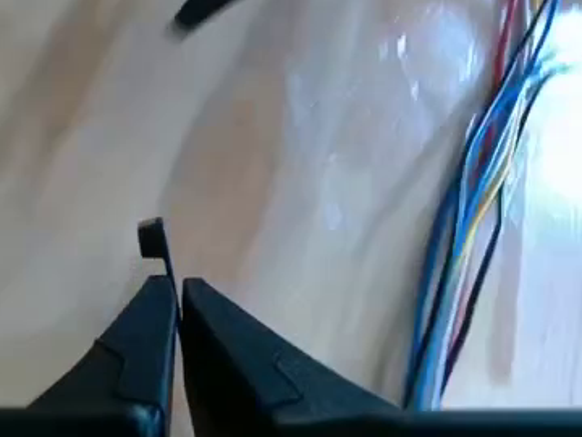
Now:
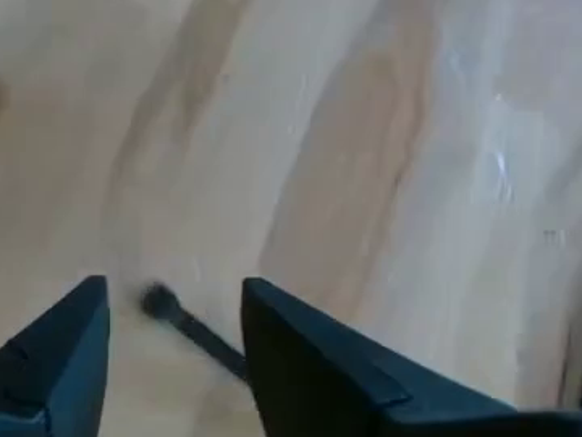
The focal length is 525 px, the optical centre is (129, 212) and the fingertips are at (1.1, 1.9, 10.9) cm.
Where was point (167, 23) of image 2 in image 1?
[30, 36]
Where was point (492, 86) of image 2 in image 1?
[330, 142]
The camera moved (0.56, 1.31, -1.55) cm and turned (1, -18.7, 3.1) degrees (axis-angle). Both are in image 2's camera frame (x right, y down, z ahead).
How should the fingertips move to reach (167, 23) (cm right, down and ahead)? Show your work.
In image 1: (30, 36)
Lens distortion: small
With the camera's turn undone = (30, 36) rotated by (-1, 18.7, -3.1) degrees = (194, 49)
Disparity in x = 194 - 167 = 27 px
Pixels from centre = 194 - 129 = 65 px
Depth = (focal length · move right - pixels from centre · move ahead) / disparity = (525 · 0.56 - 65 · (-1.55)) / 27 = (294 - (-100.75)) / 27 = 394.75 / 27 = 14.6 cm
Right of the camera = (x - centre x) · depth / focal length = (167 - 129) · 14.6 / 525 = 1.1 cm
Down from the camera = (y - centre y) · depth / focal length = (23 - 212) · 14.6 / 525 = -5.3 cm
From the fingertips = (right, down, depth) - fingertips = (1.1, -5.3, 14.6) - (1.1, 1.9, 10.9) = (0.0, -7.2, 3.7) cm
Between the fingers? no
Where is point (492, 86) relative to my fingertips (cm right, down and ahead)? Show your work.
In image 1: (330, 142)
Lens distortion: small
With the camera's turn undone = (330, 142) rotated by (-1, 18.7, -3.1) degrees = (558, 119)
Disparity in x = 558 - 492 = 66 px
Pixels from centre = 558 - 129 = 429 px
Depth = (focal length · move right - pixels from centre · move ahead) / disparity = (525 · 0.56 - 429 · (-1.55)) / 66 = (294 - (-664.95)) / 66 = 958.95 / 66 = 14.5 cm
Right of the camera = (x - centre x) · depth / focal length = (492 - 129) · 14.5 / 525 = 10.0 cm
Down from the camera = (y - centre y) · depth / focal length = (86 - 212) · 14.5 / 525 = -3.5 cm
From the fingertips = (right, down, depth) - fingertips = (10.0, -3.5, 14.5) - (1.1, 1.9, 10.9) = (8.9, -5.4, 3.6) cm
Between the fingers? no
